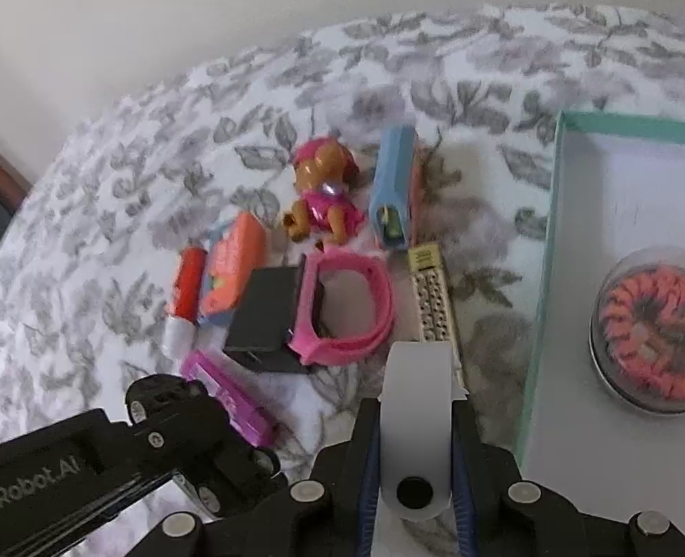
the perforated strip near (434,296) → the black square near (263,320) length (m):
0.083
the blue case near (394,189) distance from the pink watch near (344,316) (m):
0.071
the pink watch near (344,316) distance from viewpoint (m):
0.223
the red glue stick near (187,296) z distance from camera (m):
0.256
viewer distance to the blue case near (394,189) (m):
0.202
closest to lens, the point at (90,340) or the perforated strip near (434,296):
perforated strip near (434,296)
the purple bar near (230,393) distance from viewpoint (m):
0.217
